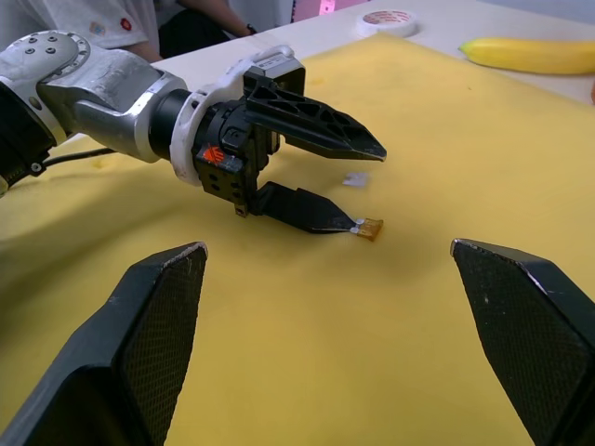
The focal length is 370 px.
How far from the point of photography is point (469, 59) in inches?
19.46

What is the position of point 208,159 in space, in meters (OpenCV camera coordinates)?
(-0.051, -0.035, 0.210)

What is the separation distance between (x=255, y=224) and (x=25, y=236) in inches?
7.03

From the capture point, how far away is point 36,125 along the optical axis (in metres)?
0.232

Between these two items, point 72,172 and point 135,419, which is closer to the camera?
point 135,419

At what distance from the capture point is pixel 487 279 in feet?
0.282

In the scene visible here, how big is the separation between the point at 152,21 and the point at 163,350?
1.096 m

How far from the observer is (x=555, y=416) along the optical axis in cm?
6.3

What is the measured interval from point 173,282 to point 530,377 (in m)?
0.073

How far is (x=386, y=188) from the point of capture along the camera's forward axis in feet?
0.913

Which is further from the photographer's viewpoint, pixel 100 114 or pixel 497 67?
pixel 497 67

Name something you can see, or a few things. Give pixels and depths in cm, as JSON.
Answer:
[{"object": "tiny orange-amber plastic fuse", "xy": [371, 228], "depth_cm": 24.7}]

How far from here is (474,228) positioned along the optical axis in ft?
0.790

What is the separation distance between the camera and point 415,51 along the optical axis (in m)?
0.487

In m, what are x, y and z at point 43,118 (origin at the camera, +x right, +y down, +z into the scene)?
(-0.162, -0.066, 0.233)

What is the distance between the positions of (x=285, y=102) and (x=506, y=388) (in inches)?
6.24

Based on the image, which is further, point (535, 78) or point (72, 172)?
point (535, 78)

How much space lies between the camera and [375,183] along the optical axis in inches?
11.13
